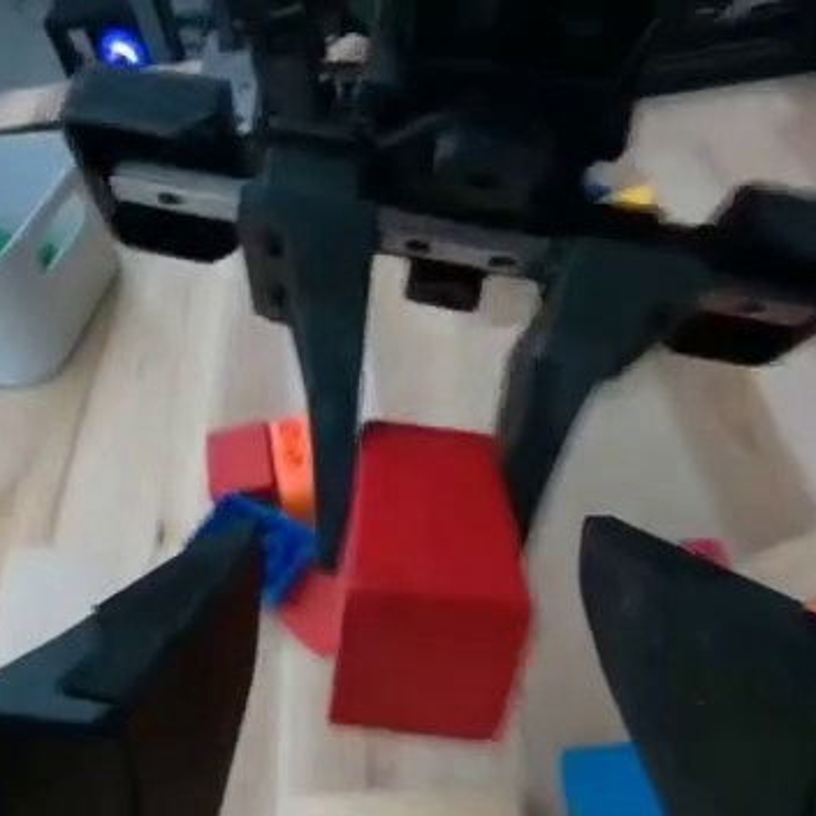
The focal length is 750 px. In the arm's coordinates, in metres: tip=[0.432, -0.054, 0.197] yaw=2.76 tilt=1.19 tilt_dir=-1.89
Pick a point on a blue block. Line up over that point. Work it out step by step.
Blue block: at (599, 763)
Going straight down, the gripper lands at: (423, 581)
Error right in the picture ≈ 0.044 m
Error up in the picture ≈ 0.037 m, ignoring height (the point only appears below the landing spot because of the viewpoint)
Picture right, in the arm's axes = (cos(yaw), sin(yaw)) = (cos(2.76), sin(2.76)) = (-0.928, 0.372)
Picture up, in the arm's axes = (-sin(yaw), cos(yaw)) = (-0.372, -0.928)
Move = error right · picture right + error up · picture up = 0.044 · (-0.928, 0.372) + 0.037 · (-0.372, -0.928) = (-0.055, -0.018) m
Goal = tip + move = (0.432, -0.054) + (-0.055, -0.018) = (0.377, -0.072) m
Distance to move = √((-0.055)² + (-0.018)²) = 0.058 m
Already lined up (within 0.02 m)? 0.058 ≥ 0.02, so no
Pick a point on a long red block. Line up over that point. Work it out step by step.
Long red block: at (432, 638)
Going straight down, the gripper lands at: (423, 581)
Error right in the picture ≈ 0.000 m
Error up in the picture ≈ -0.005 m
Picture right, in the arm's axes = (cos(yaw), sin(yaw)) = (cos(2.76), sin(2.76)) = (-0.928, 0.372)
Picture up, in the arm's axes = (-sin(yaw), cos(yaw)) = (-0.372, -0.928)
Move = error right · picture right + error up · picture up = 0.000 · (-0.928, 0.372) + (-0.005) · (-0.372, -0.928) = (0.002, 0.005) m
Goal = tip + move = (0.432, -0.054) + (0.002, 0.005) = (0.434, -0.049) m
Distance to move = √(0.002² + 0.005²) = 0.005 m
Already lined up (within 0.02 m)? 0.005 < 0.02, so yes
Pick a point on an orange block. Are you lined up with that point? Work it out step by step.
Orange block: at (288, 430)
Going straight down, the gripper lands at: (423, 581)
Error right in the picture ≈ -0.062 m
Error up in the picture ≈ 0.186 m
Picture right, in the arm's axes = (cos(yaw), sin(yaw)) = (cos(2.76), sin(2.76)) = (-0.928, 0.372)
Picture up, in the arm's axes = (-sin(yaw), cos(yaw)) = (-0.372, -0.928)
Move = error right · picture right + error up · picture up = -0.062 · (-0.928, 0.372) + 0.186 · (-0.372, -0.928) = (-0.012, -0.196) m
Goal = tip + move = (0.432, -0.054) + (-0.012, -0.196) = (0.420, -0.250) m
Distance to move = √((-0.012)² + (-0.196)²) = 0.196 m
Lined up (within 0.02 m)? 0.196 ≥ 0.02, so no
